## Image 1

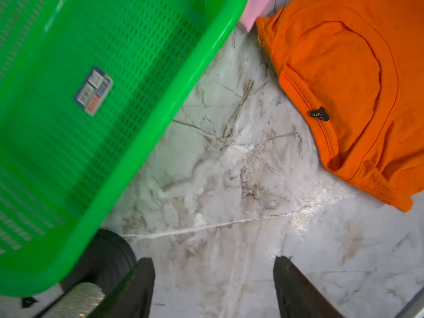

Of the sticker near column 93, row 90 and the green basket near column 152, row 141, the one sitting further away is the sticker.
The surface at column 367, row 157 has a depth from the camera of 20.9 cm.
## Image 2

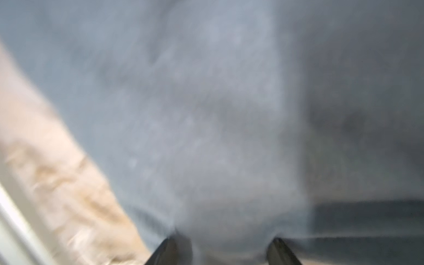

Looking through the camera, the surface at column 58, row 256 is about 13.0 cm away.
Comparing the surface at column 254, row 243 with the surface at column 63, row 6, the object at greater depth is the surface at column 254, row 243.
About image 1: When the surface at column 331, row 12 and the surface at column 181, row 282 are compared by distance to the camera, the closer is the surface at column 331, row 12.
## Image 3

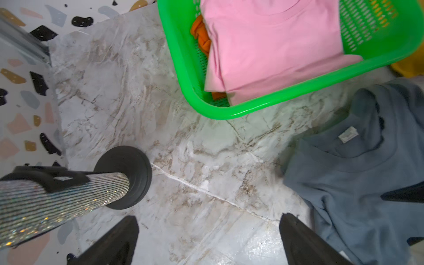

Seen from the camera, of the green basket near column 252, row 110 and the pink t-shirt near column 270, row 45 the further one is the pink t-shirt.
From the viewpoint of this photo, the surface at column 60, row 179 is 11.8 cm away.
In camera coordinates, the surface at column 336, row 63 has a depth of 26.4 cm.
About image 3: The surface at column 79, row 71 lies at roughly 34.3 cm from the camera.
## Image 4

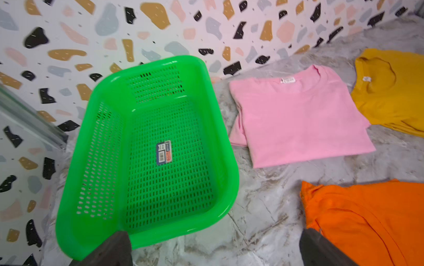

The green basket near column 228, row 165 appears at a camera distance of 25.4 cm.
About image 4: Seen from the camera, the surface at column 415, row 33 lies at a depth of 50.9 cm.
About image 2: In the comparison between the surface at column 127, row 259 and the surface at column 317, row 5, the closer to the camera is the surface at column 317, row 5.
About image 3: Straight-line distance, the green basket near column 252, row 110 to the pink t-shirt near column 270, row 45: 15.6 cm.
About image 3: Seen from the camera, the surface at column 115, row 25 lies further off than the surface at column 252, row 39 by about 8.3 cm.
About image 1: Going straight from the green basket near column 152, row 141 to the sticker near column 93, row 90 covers 16.0 cm.
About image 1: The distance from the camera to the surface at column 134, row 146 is 15.5 cm.
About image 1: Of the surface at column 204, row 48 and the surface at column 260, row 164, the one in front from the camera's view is the surface at column 204, row 48.
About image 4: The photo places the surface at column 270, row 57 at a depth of 54.6 cm.
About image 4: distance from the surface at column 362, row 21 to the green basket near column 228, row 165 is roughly 67.8 cm
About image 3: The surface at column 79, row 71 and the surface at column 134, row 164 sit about 25.6 cm from each other.
